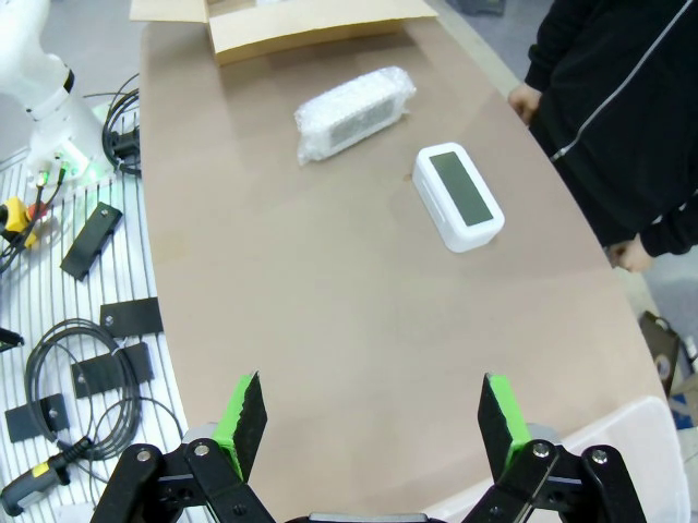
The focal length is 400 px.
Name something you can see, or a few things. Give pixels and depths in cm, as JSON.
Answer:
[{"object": "bare white clock", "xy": [458, 195], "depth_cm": 46.6}]

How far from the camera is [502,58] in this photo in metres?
1.861

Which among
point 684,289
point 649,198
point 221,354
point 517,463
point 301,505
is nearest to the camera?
point 517,463

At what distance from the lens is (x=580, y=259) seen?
49.4 cm

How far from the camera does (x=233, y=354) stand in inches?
16.83

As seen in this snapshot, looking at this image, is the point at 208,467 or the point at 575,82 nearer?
the point at 208,467

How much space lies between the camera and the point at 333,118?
0.465 meters

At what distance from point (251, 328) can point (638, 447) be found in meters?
0.488

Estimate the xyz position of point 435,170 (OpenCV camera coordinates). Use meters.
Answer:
(0.108, -0.125, 0.478)

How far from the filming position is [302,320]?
44.6 cm

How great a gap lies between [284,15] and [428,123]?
10.81 inches

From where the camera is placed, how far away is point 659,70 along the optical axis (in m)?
0.376

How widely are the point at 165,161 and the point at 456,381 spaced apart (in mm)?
494

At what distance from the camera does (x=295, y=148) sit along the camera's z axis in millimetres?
537

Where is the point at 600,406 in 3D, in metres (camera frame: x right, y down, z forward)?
(0.322, 0.176, 0.416)

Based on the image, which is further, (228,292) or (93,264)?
(93,264)

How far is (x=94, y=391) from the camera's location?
1.692 feet

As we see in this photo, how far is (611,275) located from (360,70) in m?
0.513
